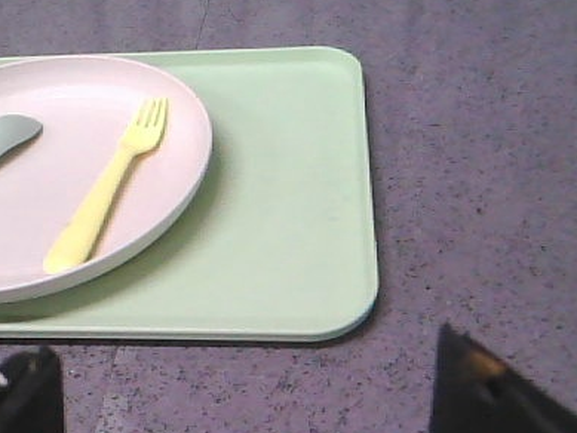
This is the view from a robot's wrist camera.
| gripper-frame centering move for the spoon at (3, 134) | left by 15.2 cm, then down by 5.7 cm |
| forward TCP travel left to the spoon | 36.3 cm |
